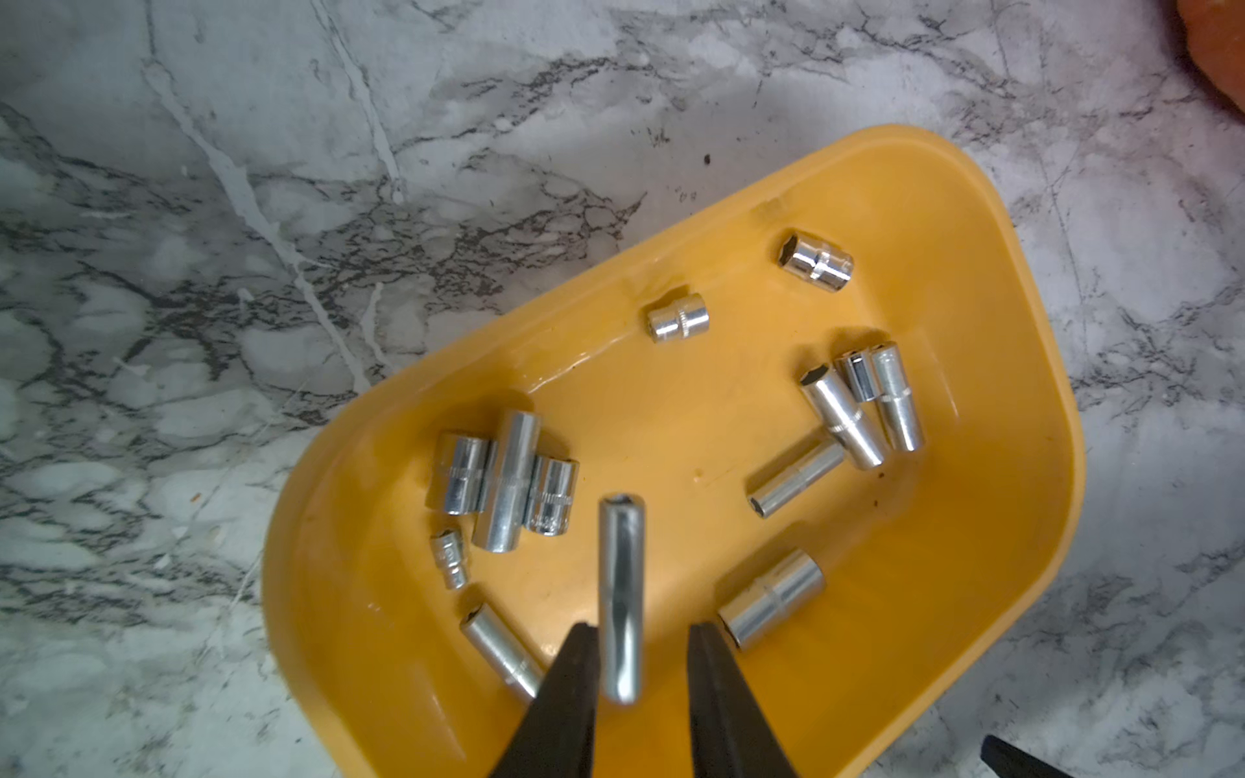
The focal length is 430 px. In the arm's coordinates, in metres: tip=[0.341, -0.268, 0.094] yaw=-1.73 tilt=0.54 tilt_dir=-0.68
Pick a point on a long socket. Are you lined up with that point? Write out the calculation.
Long socket: pixel (620, 593)
Spot straight below the gripper: (621, 617)
Offset right in the image ~ 0.000 m
Offset up in the image ~ 0.005 m
Image right, in the arm's axes = (cos(yaw), sin(yaw)) = (cos(-1.73), sin(-1.73)) = (-0.159, -0.987)
Image up, in the arm's axes = (-sin(yaw), cos(yaw)) = (0.987, -0.159)
Move = offset right * image right + offset up * image up = 0.000 * (-0.159, -0.987) + 0.005 * (0.987, -0.159) = (0.005, -0.001) m
Target = tip + move = (0.341, -0.268) + (0.005, -0.001) = (0.346, -0.269) m
Length of the move = sqrt(0.005**2 + (-0.001)**2) = 0.005 m
Lined up (within 0.02 m)? 0.005 < 0.02, so yes
